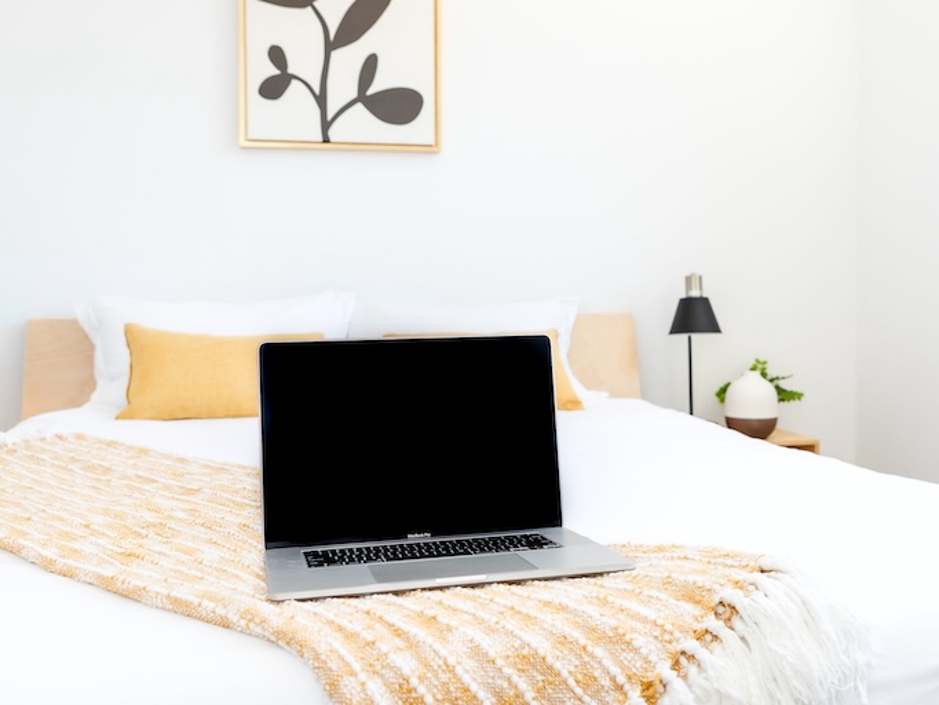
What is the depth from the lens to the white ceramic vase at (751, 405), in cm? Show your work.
Edge pixels: (751, 370), (751, 437)
Physical size parallel to the image plane ≈ 22.7 cm
Size in pixels = 437 - 370 = 67 px
Focal length ≈ 1000 px
Distance = focal length · physical size / size in pixels = 1000 · 22.7 / 67 = 338.8 cm
